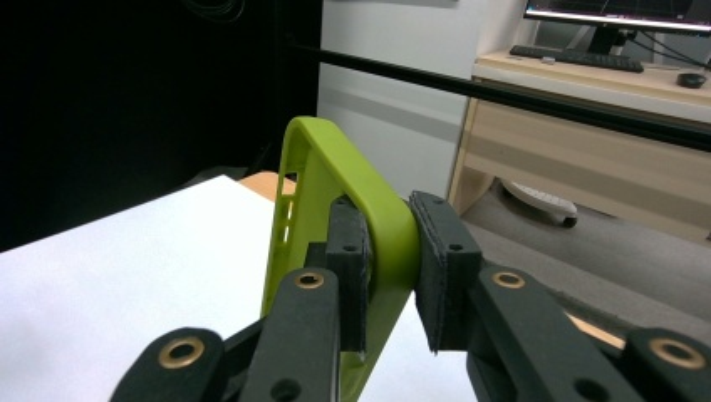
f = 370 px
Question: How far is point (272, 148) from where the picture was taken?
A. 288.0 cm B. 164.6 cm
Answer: B

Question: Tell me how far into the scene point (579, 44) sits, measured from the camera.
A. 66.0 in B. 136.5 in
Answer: A

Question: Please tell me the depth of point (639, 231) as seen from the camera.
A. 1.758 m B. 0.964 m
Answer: A

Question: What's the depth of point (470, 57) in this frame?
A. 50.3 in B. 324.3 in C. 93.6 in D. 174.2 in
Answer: A

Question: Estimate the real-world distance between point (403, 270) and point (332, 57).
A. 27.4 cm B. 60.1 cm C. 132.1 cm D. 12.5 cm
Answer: C

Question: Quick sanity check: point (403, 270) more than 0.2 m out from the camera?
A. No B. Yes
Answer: A

